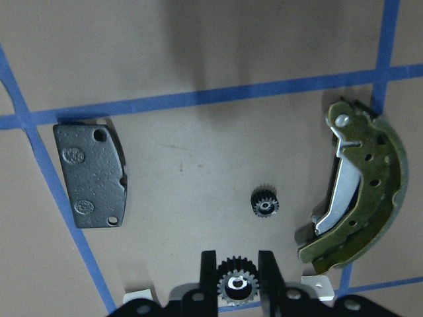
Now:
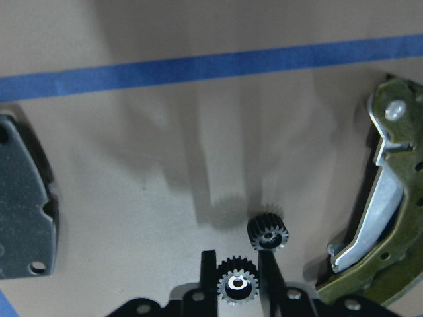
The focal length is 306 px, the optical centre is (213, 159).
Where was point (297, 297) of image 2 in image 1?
on the gripper
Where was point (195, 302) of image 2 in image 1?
on the gripper
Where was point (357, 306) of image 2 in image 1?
on the gripper
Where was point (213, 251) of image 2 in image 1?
on the gripper
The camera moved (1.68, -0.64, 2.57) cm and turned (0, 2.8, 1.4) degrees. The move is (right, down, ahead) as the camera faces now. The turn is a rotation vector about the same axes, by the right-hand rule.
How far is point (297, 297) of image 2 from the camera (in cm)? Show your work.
Same point in image 1: it moves with the camera, so can't triangulate
Depth ~ 11.1 cm
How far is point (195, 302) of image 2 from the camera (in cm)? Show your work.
Same point in image 1: it moves with the camera, so can't triangulate
Depth ~ 10.9 cm
